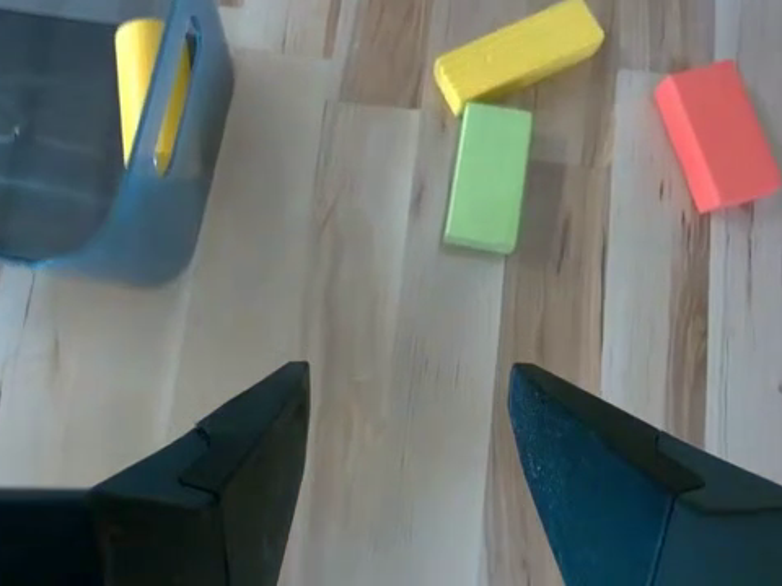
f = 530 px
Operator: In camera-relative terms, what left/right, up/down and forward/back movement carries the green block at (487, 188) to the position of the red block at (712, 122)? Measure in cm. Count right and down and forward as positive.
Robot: (9.6, -2.8, 0.1)
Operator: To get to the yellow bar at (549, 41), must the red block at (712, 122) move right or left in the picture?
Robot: left
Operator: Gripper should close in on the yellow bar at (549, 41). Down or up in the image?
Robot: up
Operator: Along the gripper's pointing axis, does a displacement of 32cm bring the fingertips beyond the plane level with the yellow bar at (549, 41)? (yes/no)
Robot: Yes.
